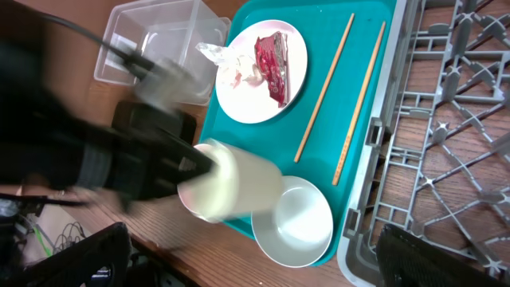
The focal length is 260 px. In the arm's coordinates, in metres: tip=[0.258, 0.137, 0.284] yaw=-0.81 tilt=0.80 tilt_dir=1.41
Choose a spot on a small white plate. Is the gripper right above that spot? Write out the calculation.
Small white plate: pixel (247, 103)
Going straight down, the gripper lands at: (356, 207)
Offset right in the image: about -0.195 m
Offset up in the image: about 0.173 m
Image right, in the arm's axes = (cos(yaw), sin(yaw)) = (cos(-0.81), sin(-0.81)) = (0.689, -0.724)
Image up, in the arm's axes = (-sin(yaw), cos(yaw)) = (0.724, 0.689)
Move = offset right * image right + offset up * image up = -0.195 * (0.689, -0.724) + 0.173 * (0.724, 0.689) = (-0.009, 0.260) m
New position = tip + move = (0.258, 0.137) + (-0.009, 0.260) = (0.249, 0.397) m
Length of the move = sqrt((-0.009)^2 + 0.260^2) = 0.260 m
Lined up (within 0.02 m)? 0.260 >= 0.02, so no
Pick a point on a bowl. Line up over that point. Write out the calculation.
Bowl: pixel (292, 229)
Going straight down, the gripper lands at: (356, 207)
Offset right in the image: about -0.111 m
Offset up in the image: about -0.042 m
Image right, in the arm's axes = (cos(yaw), sin(yaw)) = (cos(-0.81), sin(-0.81)) = (0.689, -0.724)
Image up, in the arm's axes = (-sin(yaw), cos(yaw)) = (0.724, 0.689)
Move = offset right * image right + offset up * image up = -0.111 * (0.689, -0.724) + (-0.042) * (0.724, 0.689) = (-0.107, 0.051) m
New position = tip + move = (0.258, 0.137) + (-0.107, 0.051) = (0.151, 0.188) m
Length of the move = sqrt((-0.107)^2 + 0.051^2) = 0.119 m
Lined up to begin with (within 0.02 m)? 0.119 >= 0.02, so no
